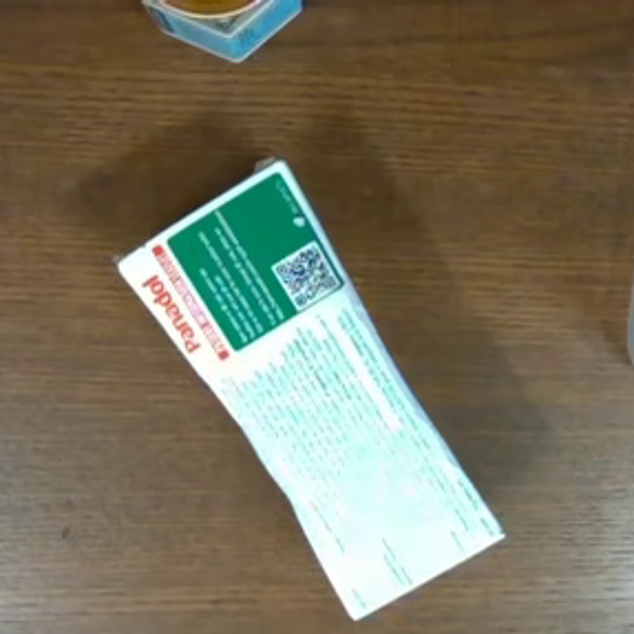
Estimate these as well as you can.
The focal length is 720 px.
Prompt: The green label width? [cm] Round it.
Response: 3 cm.

